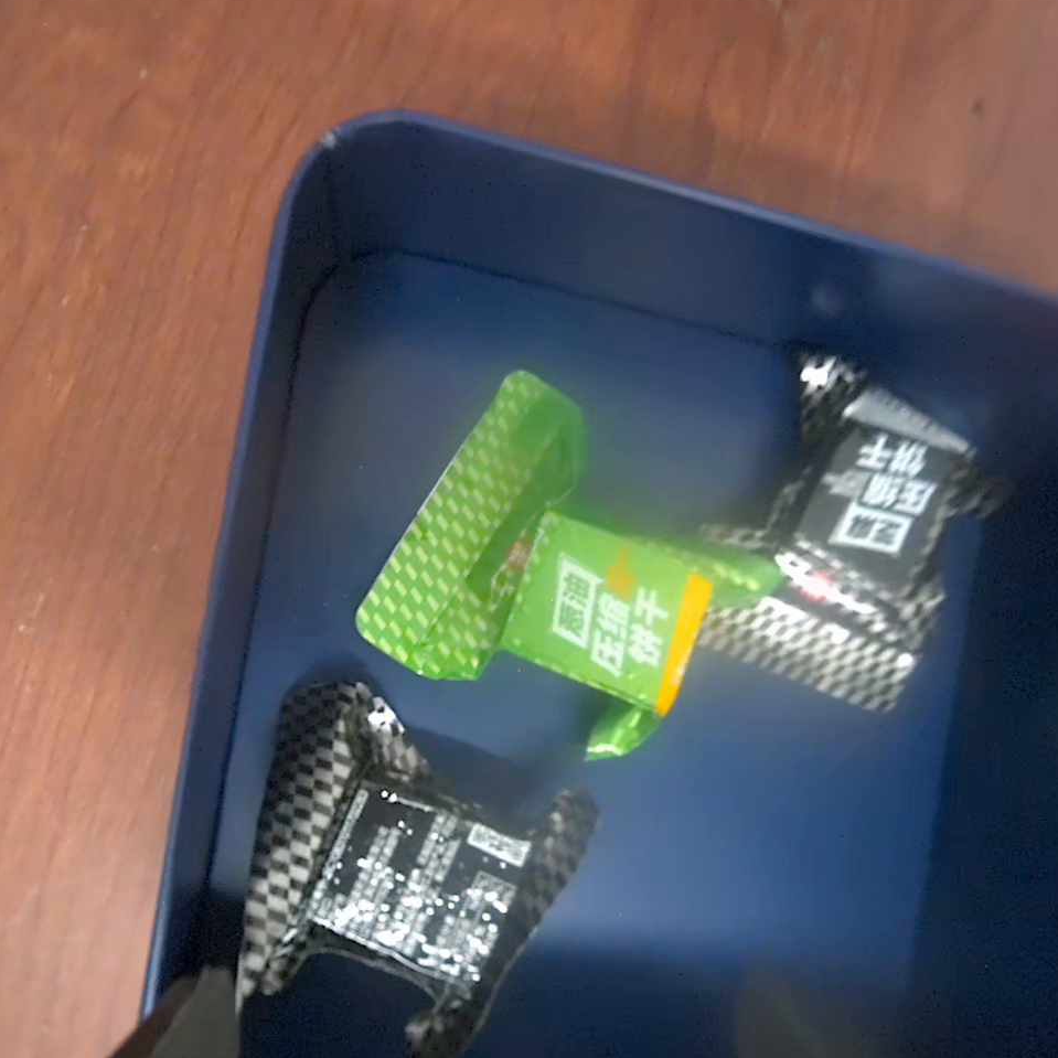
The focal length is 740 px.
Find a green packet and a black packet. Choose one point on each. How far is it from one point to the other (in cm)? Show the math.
Green packet: at (504, 573), depth ≈ 17.3 cm
Black packet: at (394, 876), depth ≈ 16.1 cm
Difference across the image ≈ 6.6 cm
Depth difference = 17.3 - 16.1 = 1.2 cm
Total distance = √(difference across the image² + depth difference²) = √(6.6² + 1.2²) = 6.7 cm
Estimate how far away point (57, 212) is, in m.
0.170
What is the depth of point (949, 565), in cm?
20.3
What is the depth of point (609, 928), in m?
0.188
